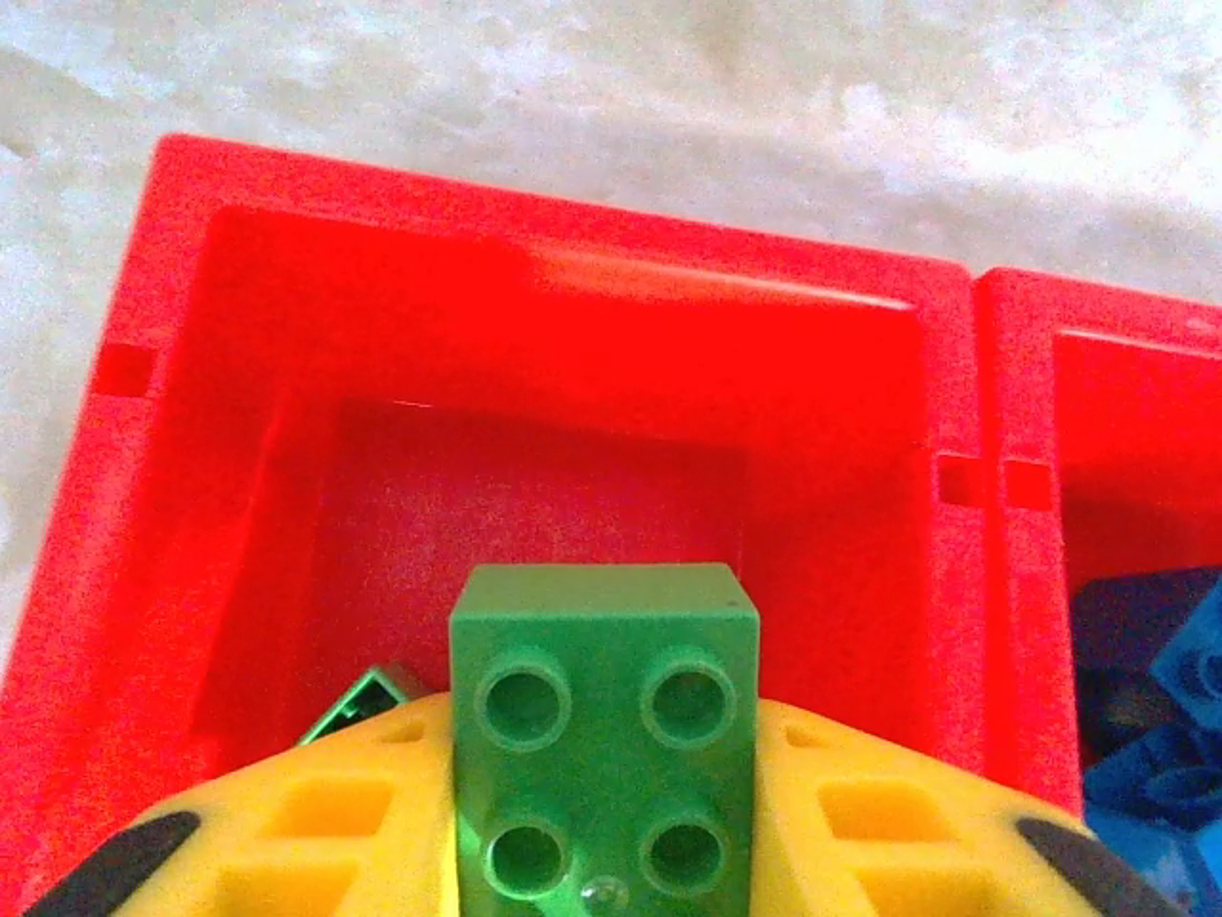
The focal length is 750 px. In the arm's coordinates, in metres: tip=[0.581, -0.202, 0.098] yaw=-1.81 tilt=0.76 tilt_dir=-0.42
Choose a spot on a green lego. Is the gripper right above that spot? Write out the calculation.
Green lego: pixel (602, 726)
Spot straight below the gripper: (604, 739)
Gap right in the picture ≈ -0.003 m
Gap up in the picture ≈ 0.003 m
Picture right, in the arm's axes = (cos(yaw), sin(yaw)) = (cos(-1.81), sin(-1.81)) = (-0.237, -0.972)
Picture up, in the arm's axes = (-sin(yaw), cos(yaw)) = (0.972, -0.237)
Move = gap right × picture right + gap up × picture up = -0.003 × (-0.237, -0.972) + 0.003 × (0.972, -0.237) = (0.004, 0.002) m
Goal = tip + move = (0.581, -0.202) + (0.004, 0.002) = (0.585, -0.200) m
Distance to move = √(0.004² + 0.002²) = 0.004 m
Lined up (within 0.02 m)? 0.004 < 0.02, so yes
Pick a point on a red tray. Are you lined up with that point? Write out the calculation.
Red tray: pixel (573, 285)
Spot straight below the gripper: (604, 739)
Gap right in the picture ≈ -0.004 m
Gap up in the picture ≈ 0.065 m
Picture right, in the arm's axes = (cos(yaw), sin(yaw)) = (cos(-1.81), sin(-1.81)) = (-0.237, -0.972)
Picture up, in the arm's axes = (-sin(yaw), cos(yaw)) = (0.972, -0.237)
Move = gap right × picture right + gap up × picture up = -0.004 × (-0.237, -0.972) + 0.065 × (0.972, -0.237) = (0.064, -0.012) m
Goal = tip + move = (0.581, -0.202) + (0.064, -0.012) = (0.645, -0.214) m
Distance to move = √(0.064² + (-0.012)²) = 0.065 m
Lined up (within 0.02 m)? 0.065 ≥ 0.02, so no
